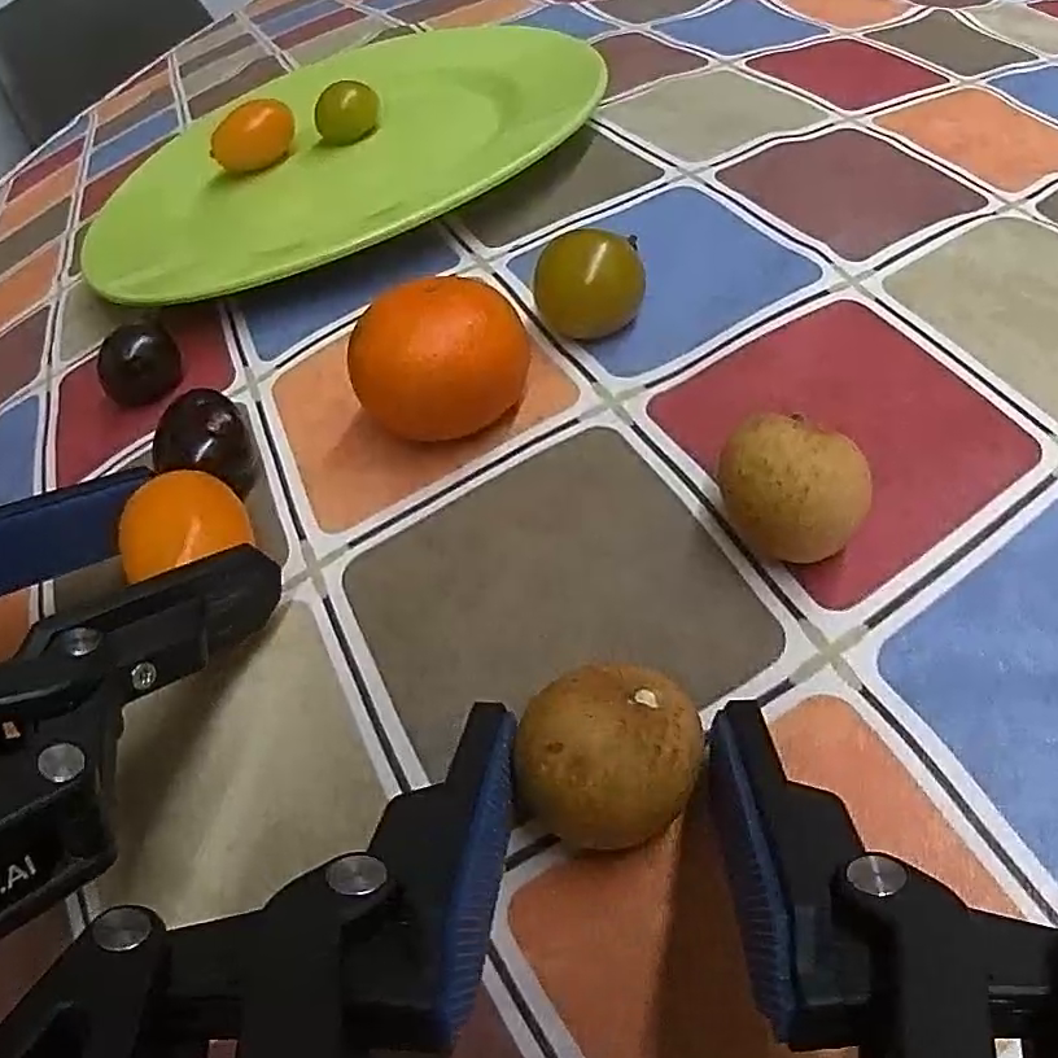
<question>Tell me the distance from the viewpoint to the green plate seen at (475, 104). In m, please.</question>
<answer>About 0.297m from the camera.</answer>
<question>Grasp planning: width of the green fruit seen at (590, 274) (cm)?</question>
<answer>Close to 2.7cm.</answer>
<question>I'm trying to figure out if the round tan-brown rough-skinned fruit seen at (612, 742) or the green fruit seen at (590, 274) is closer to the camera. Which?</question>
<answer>The round tan-brown rough-skinned fruit is in front.</answer>
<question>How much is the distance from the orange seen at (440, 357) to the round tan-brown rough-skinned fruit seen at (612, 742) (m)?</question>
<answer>About 0.089m apart.</answer>
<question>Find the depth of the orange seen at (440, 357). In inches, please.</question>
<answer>I'd estimate 6.3in.</answer>
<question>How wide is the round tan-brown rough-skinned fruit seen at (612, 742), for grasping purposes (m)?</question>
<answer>roughly 0.027m</answer>
